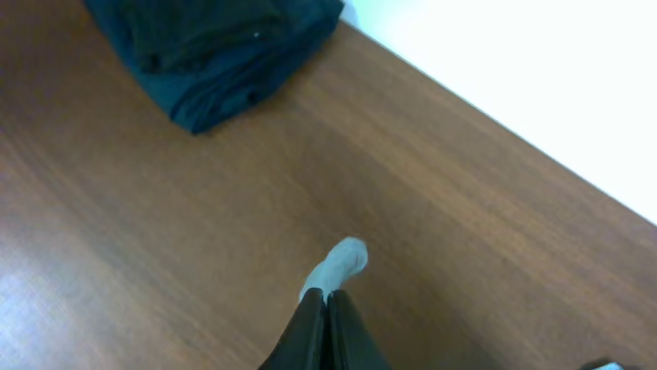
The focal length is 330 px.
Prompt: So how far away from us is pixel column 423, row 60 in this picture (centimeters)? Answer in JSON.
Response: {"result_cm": 43.5}

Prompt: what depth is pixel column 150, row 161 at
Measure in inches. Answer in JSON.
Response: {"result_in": 15.1}

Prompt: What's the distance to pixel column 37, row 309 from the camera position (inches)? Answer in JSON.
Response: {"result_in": 12.5}

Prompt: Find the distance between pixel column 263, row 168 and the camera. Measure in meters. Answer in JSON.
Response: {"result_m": 0.387}

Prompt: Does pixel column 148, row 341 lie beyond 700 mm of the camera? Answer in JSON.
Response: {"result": false}

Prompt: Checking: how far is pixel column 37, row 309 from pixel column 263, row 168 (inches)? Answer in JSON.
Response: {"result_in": 10.1}

